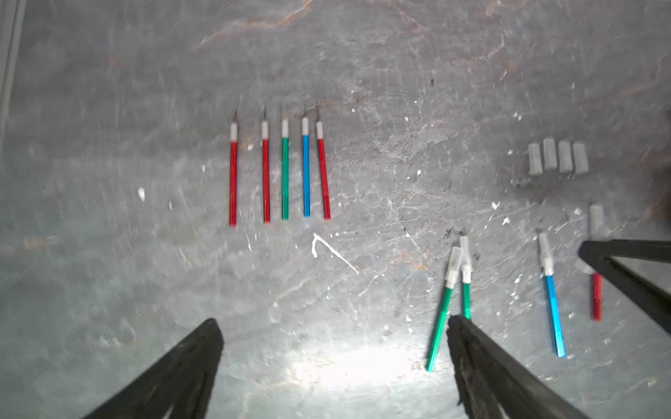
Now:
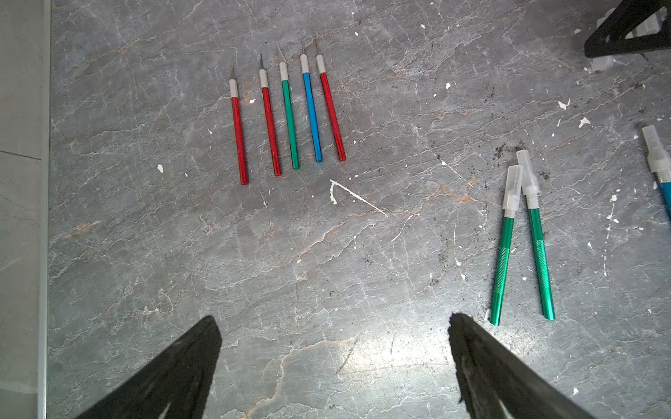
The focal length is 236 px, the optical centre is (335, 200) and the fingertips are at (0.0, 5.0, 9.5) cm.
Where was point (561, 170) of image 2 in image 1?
[487, 254]
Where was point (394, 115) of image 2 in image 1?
[375, 187]
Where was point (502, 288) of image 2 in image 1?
[437, 342]
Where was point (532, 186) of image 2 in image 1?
[467, 265]
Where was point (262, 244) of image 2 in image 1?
[242, 285]
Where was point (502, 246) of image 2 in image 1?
[441, 309]
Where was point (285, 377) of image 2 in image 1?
[248, 414]
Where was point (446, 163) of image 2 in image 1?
[409, 236]
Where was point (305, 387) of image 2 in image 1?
out of view
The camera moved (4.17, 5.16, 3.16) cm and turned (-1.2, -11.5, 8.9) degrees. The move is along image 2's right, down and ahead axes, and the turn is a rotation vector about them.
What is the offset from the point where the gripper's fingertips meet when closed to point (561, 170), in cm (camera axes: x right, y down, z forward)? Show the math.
Match in image 1: (487, 254)
Lens distortion: small, but non-square pixels can throw off triangulation
Estimated depth ≈ 22.8 cm
Right of the camera ≈ 21.9 cm
Down from the camera ≈ -2.7 cm
Offset = (right, down, depth) - fingertips = (21.9, -2.7, 22.8) - (0.0, 5.0, 9.5) = (21.9, -7.7, 13.3) cm
Between the fingers? no
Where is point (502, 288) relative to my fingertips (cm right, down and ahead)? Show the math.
Match in image 1: (437, 342)
Lens distortion: small, but non-square pixels can throw off triangulation
Estimated depth ≈ 21.5 cm
Right of the camera ≈ 15.3 cm
Down from the camera ≈ 7.6 cm
Offset = (right, down, depth) - fingertips = (15.3, 7.6, 21.5) - (0.0, 5.0, 9.5) = (15.3, 2.6, 12.0) cm
Between the fingers? no
